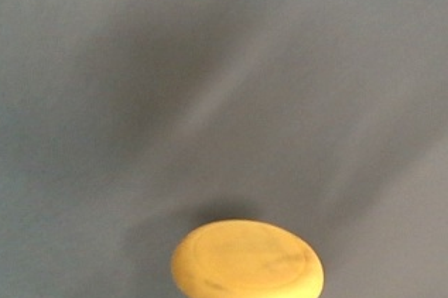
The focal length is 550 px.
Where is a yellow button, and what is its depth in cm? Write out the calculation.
Location: (246, 271)
Endpoints: (173, 272), (322, 272)
Span in the image = 322 - 173 = 149 px
True span ≈ 3.7 cm
Depth = focal length · true span / span in the image = 550 · 3.7 / 149 = 13.7 cm
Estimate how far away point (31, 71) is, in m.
0.147
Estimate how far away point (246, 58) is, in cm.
16.0
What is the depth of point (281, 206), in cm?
18.9
